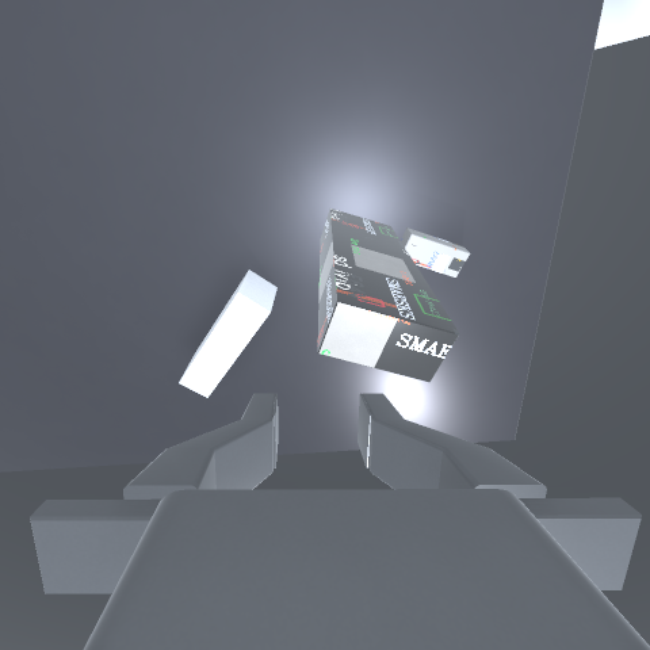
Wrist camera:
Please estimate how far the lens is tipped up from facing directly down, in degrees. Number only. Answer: 30
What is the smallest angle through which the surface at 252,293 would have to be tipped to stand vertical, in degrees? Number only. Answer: 1
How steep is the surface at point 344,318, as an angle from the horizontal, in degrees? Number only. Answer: 0
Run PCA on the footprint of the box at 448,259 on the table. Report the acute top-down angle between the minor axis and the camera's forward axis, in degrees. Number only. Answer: 19
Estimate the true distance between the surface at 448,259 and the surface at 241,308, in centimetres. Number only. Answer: 25.3
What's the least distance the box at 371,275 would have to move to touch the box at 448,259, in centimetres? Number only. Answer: 1.8
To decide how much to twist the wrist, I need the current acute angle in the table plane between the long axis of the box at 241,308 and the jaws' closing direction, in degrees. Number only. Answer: 57
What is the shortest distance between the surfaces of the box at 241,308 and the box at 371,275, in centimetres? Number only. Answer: 8.8
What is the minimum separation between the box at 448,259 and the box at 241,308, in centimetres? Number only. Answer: 16.1
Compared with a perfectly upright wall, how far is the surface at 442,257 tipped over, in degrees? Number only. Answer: 90
